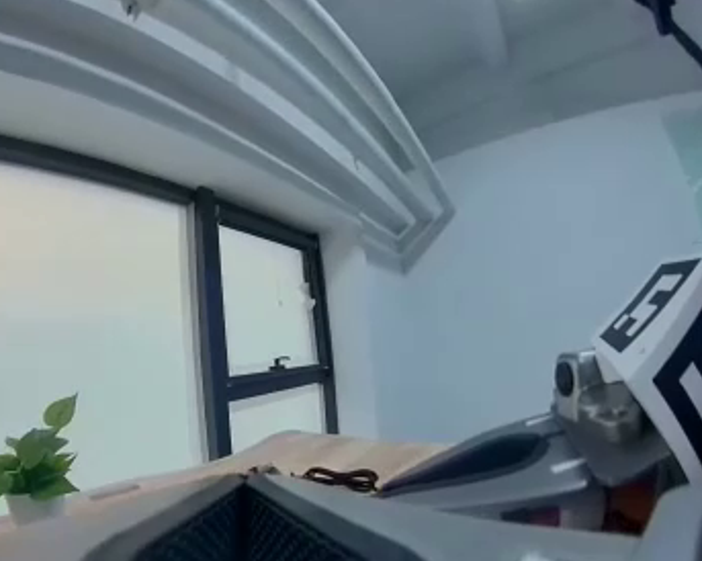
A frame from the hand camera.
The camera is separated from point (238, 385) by 119.1 cm.
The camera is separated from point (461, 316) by 237.1 cm.
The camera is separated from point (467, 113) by 262.4 cm.
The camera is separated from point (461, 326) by 235.3 cm.
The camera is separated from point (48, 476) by 24.4 cm.
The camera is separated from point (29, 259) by 60.9 cm.
